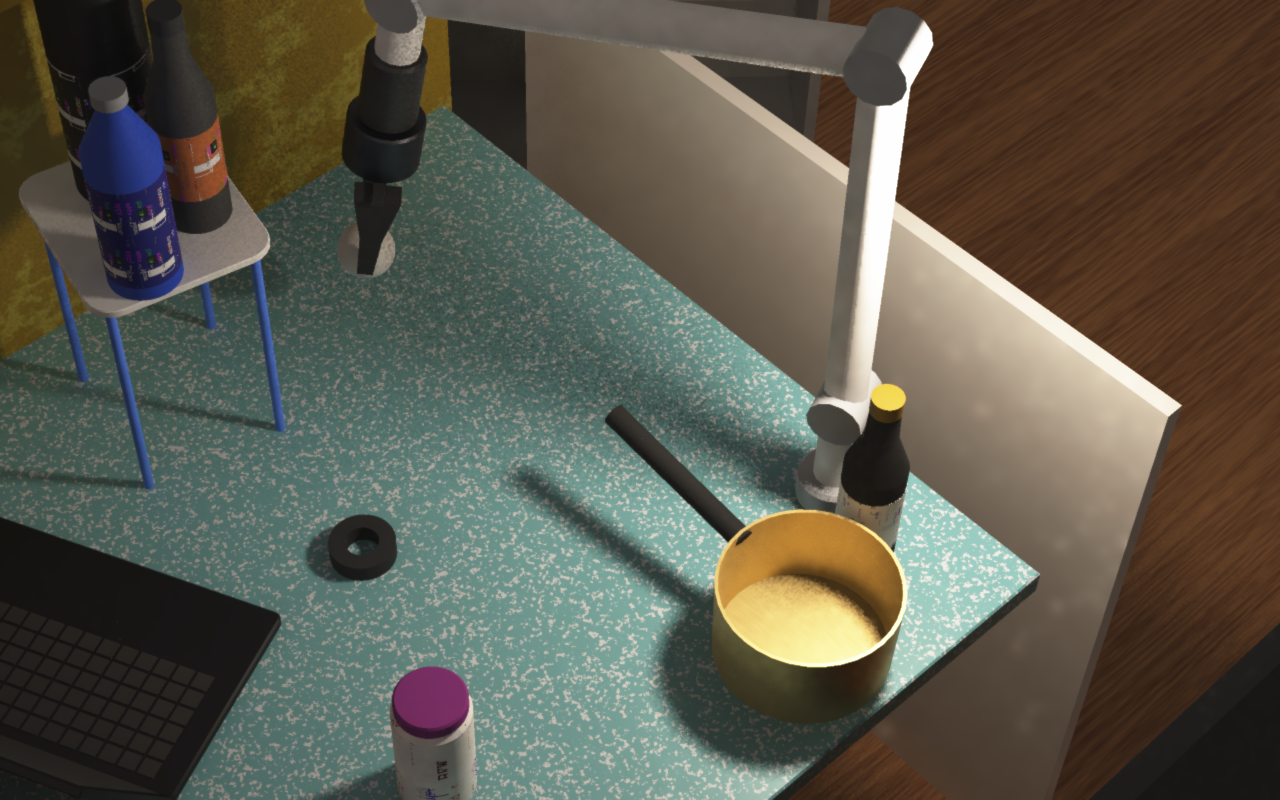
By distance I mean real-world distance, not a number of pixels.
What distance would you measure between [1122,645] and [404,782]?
52.10 inches

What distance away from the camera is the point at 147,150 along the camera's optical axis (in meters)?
1.806

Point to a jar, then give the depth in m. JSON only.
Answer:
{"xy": [433, 736], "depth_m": 1.791}

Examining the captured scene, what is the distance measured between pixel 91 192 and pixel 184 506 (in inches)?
15.14

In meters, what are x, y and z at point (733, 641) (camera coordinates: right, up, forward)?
(0.082, -0.211, 1.917)

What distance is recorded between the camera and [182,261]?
1.933m

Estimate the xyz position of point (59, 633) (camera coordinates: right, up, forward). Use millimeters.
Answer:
(-524, -211, 1984)

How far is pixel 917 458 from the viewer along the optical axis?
238.4 centimetres

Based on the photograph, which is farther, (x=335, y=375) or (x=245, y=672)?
(x=335, y=375)

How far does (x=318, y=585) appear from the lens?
6.696 feet

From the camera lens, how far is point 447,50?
2423 millimetres

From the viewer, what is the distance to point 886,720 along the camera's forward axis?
2744 millimetres

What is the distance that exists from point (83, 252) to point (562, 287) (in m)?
0.540

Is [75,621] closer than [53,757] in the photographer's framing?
No

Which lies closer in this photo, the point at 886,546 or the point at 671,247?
the point at 886,546

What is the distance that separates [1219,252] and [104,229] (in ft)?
6.633

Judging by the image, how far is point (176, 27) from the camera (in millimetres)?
1811

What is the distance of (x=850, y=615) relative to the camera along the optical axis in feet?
6.660
